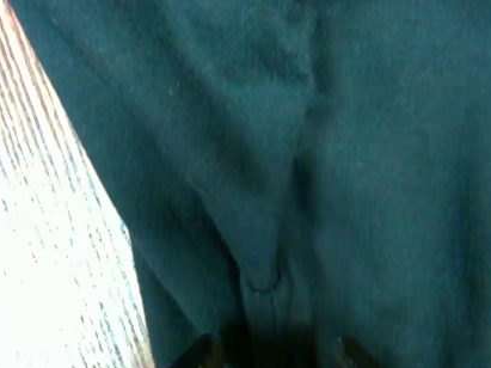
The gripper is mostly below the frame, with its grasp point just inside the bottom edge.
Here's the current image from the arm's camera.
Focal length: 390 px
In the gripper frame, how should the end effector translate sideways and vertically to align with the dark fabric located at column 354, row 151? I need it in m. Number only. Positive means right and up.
(0.024, 0.039)
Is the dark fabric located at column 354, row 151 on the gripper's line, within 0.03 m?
Nope
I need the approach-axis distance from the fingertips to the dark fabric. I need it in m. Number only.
0.046
